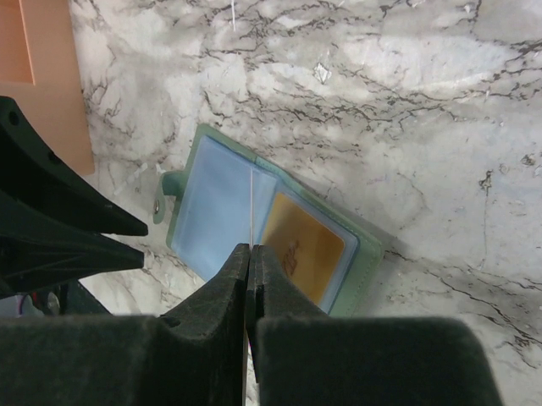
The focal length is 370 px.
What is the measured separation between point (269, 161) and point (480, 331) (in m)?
0.14

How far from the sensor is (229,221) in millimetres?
242

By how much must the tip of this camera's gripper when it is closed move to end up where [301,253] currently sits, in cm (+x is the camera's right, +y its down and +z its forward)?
(2.4, 0.8, 5.3)

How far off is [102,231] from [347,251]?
171mm

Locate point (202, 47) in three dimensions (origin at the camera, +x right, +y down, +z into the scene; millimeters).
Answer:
(-47, -107, 252)

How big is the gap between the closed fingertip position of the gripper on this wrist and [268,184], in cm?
7.8

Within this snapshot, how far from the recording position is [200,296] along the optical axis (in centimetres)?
8.9

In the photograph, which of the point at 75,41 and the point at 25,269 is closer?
the point at 25,269

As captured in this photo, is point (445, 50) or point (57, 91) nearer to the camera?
point (445, 50)

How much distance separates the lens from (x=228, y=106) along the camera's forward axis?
0.803 ft

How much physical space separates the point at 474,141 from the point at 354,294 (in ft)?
0.29

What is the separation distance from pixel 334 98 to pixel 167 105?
143 millimetres

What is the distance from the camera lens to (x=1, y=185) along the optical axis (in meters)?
0.21

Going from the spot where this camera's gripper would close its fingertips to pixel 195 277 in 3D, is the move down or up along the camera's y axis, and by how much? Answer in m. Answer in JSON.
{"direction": "down", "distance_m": 0.040}

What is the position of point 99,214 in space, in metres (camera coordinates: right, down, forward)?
(-0.113, 0.008, 0.241)

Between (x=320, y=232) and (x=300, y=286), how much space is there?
1.39 inches

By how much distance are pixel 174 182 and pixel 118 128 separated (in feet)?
0.33

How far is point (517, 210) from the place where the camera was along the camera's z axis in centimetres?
15.3

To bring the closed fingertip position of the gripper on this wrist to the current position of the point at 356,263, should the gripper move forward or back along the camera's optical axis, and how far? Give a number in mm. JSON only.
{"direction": "forward", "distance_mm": 30}

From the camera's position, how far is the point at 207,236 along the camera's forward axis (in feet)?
0.84

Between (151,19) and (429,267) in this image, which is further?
(151,19)

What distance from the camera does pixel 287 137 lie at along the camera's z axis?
219 millimetres

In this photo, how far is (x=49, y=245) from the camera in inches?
8.44

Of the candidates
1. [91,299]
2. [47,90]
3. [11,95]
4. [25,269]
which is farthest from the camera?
[91,299]

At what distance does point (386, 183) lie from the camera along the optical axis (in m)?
0.19

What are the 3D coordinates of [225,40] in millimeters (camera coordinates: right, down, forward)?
(-30, -106, 239)

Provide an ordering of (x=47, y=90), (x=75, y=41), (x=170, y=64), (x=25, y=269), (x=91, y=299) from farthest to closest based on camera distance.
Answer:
(x=91, y=299)
(x=75, y=41)
(x=47, y=90)
(x=170, y=64)
(x=25, y=269)
